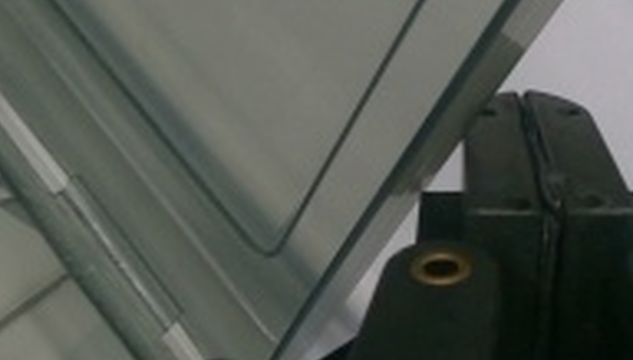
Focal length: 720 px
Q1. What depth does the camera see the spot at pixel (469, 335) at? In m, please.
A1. 0.062

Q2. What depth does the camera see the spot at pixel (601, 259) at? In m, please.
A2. 0.074

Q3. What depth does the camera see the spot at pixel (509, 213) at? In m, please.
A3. 0.076

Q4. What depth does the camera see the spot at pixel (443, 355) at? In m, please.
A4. 0.060

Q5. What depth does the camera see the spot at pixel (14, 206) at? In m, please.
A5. 0.134

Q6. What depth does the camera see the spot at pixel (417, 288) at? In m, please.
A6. 0.069

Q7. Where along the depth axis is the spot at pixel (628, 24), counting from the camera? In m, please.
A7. 0.180

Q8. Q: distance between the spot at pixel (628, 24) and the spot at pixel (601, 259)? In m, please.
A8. 0.129

